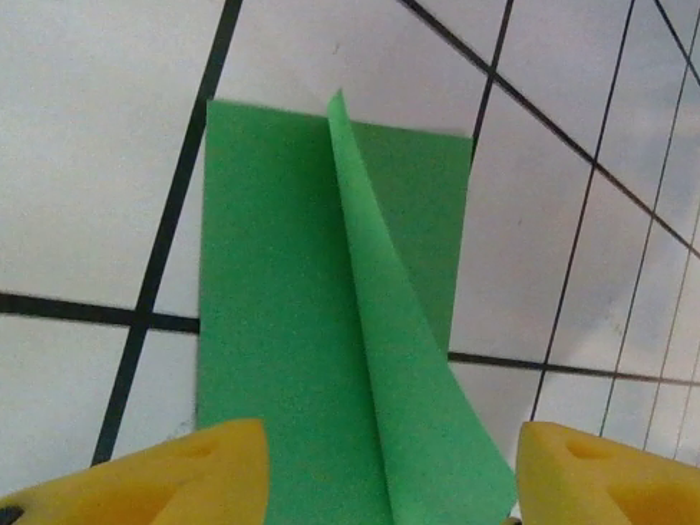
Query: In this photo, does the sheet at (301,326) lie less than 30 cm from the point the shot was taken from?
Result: yes
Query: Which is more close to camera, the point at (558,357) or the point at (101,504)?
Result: the point at (101,504)
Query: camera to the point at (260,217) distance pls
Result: about 13.8 cm
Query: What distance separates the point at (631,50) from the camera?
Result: about 27.4 cm
